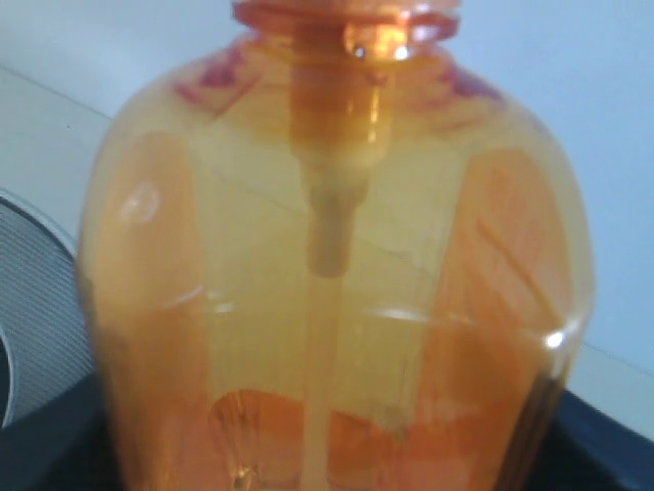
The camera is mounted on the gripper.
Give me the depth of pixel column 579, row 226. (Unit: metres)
0.420
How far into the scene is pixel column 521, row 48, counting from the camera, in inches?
14.1
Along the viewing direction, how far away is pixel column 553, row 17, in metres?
0.343
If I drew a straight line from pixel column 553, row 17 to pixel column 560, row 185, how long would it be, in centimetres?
12.9
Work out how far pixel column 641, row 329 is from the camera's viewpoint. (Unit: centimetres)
46.4
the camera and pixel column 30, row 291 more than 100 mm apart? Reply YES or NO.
YES
